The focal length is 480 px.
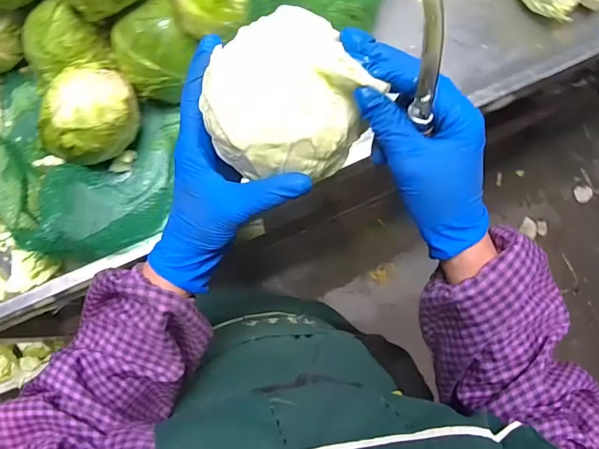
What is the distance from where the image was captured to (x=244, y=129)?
0.304 m

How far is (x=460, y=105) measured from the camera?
0.279 m

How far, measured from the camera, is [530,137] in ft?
4.799

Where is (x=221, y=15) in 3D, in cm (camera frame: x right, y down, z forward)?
(-8.0, -21.5, 45.7)

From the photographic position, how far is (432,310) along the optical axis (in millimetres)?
338

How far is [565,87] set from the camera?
1102 millimetres

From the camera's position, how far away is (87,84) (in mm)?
531

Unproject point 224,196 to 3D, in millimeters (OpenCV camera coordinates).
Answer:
(-53, -20, 335)

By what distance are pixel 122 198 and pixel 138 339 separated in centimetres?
29.9

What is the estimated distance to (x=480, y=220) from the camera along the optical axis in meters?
0.307

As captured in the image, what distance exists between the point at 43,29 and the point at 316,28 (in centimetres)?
45.1

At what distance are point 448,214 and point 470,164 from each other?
0.035 meters

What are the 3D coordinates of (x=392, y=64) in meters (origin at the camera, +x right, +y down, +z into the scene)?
(0.060, -0.101, 0.290)

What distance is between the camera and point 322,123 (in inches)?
11.82

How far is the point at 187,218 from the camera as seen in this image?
1.139ft
